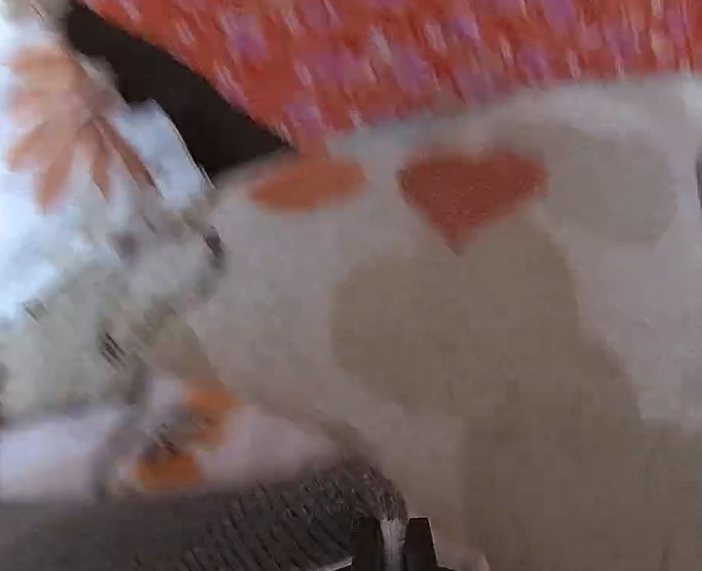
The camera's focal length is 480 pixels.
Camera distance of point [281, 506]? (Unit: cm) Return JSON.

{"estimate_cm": 13.4}

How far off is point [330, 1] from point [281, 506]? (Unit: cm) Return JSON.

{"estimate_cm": 35.9}

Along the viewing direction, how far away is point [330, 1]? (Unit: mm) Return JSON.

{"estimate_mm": 337}

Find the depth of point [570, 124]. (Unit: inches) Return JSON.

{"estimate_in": 12.1}

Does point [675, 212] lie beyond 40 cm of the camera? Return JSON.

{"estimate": false}

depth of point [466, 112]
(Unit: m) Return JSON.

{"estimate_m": 0.359}

